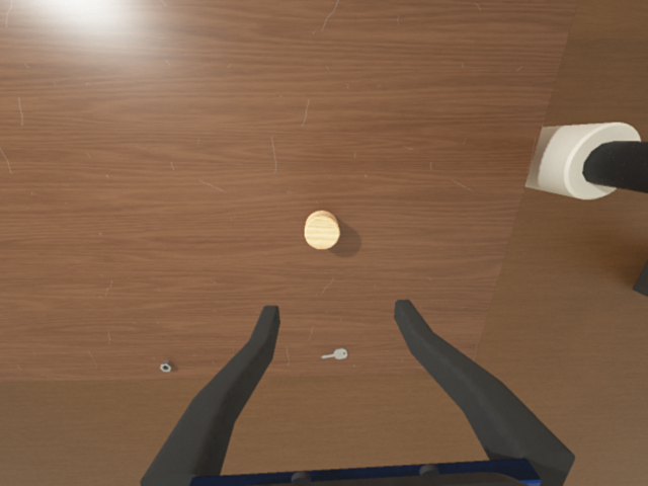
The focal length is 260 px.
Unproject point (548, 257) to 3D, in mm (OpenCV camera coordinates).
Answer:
(1188, 78, 1351)

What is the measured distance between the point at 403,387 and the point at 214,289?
171.2cm

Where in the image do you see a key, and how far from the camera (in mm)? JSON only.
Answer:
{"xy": [337, 353], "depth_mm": 432}

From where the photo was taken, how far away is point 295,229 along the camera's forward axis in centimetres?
35.1

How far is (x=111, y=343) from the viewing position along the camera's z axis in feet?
1.364

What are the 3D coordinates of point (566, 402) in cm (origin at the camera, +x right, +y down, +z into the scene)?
(168.7, 110.9, 177.6)

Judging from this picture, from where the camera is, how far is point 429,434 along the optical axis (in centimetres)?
186.8

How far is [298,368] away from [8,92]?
518mm

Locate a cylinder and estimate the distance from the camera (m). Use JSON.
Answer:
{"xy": [321, 230], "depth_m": 0.321}

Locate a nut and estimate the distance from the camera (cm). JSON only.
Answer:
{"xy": [166, 366], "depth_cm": 43.5}

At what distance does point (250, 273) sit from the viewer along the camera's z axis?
375mm

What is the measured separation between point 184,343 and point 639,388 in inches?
112.03

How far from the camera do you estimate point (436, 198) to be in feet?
1.118

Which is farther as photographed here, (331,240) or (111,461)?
(111,461)

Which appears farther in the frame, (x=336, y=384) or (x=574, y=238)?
(x=336, y=384)

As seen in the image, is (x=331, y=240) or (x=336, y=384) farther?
(x=336, y=384)

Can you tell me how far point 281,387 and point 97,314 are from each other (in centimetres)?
150.6

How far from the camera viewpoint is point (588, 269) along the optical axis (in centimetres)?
138.5

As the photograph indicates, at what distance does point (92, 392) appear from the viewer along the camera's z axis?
1.626 metres

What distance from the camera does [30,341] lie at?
0.410 metres
